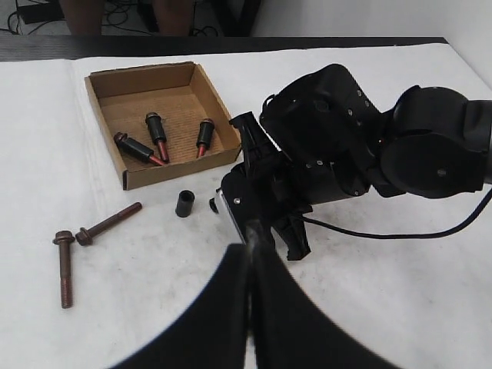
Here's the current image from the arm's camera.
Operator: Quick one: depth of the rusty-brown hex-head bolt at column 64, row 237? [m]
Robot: 0.377
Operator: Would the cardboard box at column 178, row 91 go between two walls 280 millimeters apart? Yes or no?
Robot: Yes
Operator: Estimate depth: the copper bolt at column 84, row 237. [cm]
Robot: 38.2
